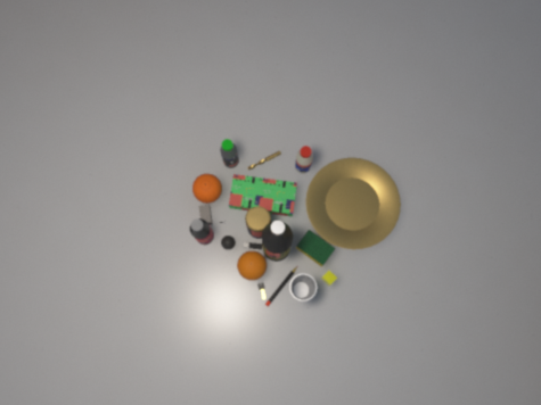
Prompt: Please determine how far apart the spot at (380, 220) and the bottle seen at (202, 231) are.
A) 0.2 m
B) 0.5 m
Response: B) 0.5 m

Prompt: Is the plate seen at (353, 203) less than 3 m out from the lens?
A) Yes
B) No
Response: A) Yes

Prompt: Measure the plate seen at (353, 203) to the cup seen at (303, 287), straight line.
A) 0.2 m
B) 0.3 m
Response: B) 0.3 m

Prompt: 3.1 m — is the cup seen at (303, 287) closer than that to the camera?
A) No
B) Yes
Response: B) Yes

Prompt: Looking at this photo, what's the depth of the bottle seen at (202, 231)?
A) 1.3 m
B) 0.6 m
Response: A) 1.3 m

